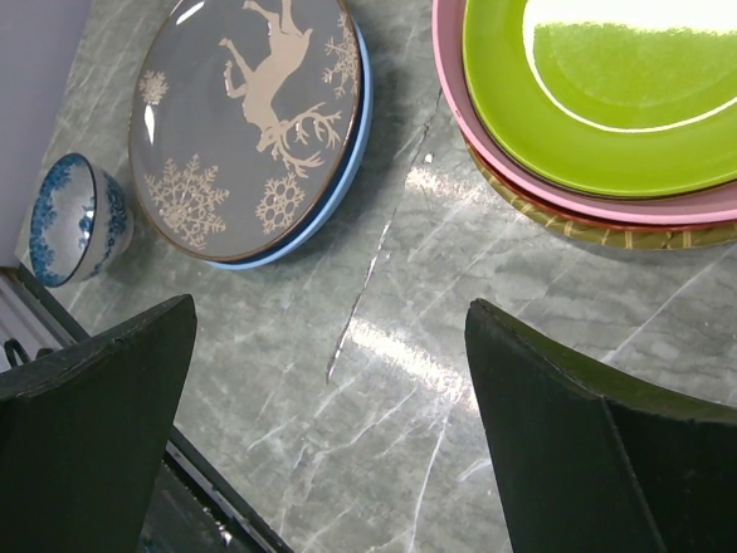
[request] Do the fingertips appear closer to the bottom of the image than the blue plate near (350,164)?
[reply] yes
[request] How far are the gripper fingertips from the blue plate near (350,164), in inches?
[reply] 5.9 inches
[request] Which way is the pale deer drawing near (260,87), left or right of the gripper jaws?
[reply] left
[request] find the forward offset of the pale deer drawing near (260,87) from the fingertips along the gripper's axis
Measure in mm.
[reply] 229 millimeters
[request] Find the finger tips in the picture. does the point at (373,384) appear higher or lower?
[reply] lower
